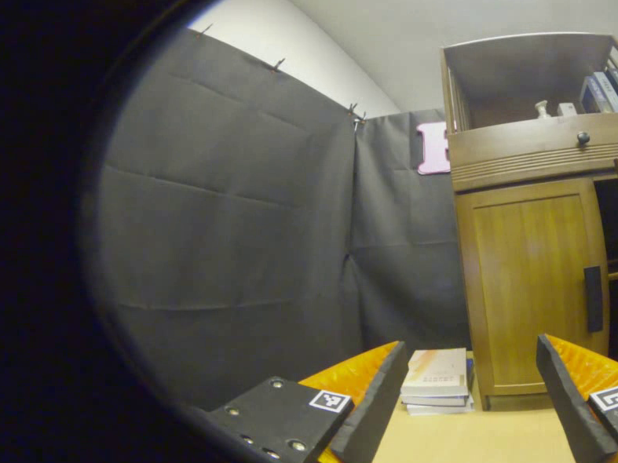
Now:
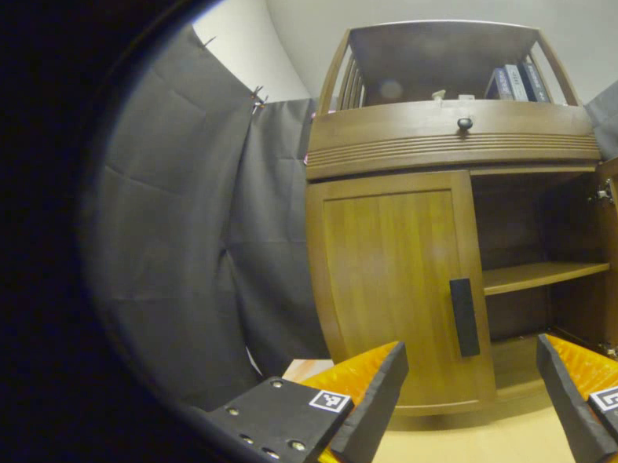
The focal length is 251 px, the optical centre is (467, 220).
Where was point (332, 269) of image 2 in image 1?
[484, 266]
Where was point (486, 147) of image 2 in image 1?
[603, 157]
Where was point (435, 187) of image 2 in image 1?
[566, 193]
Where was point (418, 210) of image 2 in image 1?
[554, 213]
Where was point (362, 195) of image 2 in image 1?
[506, 204]
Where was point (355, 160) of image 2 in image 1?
[495, 175]
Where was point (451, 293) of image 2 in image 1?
[585, 279]
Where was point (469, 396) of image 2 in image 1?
hidden
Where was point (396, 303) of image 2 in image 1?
[537, 291]
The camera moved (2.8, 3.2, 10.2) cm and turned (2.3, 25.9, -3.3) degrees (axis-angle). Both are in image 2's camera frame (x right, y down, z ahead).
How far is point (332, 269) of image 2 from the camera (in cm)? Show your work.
Same point in image 1: (484, 266)
Lens distortion: too large to triangulate
Estimated depth: about 37.4 cm
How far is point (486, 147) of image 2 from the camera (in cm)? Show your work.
Same point in image 1: (603, 157)
Lens distortion: too large to triangulate
Estimated depth: about 46.0 cm
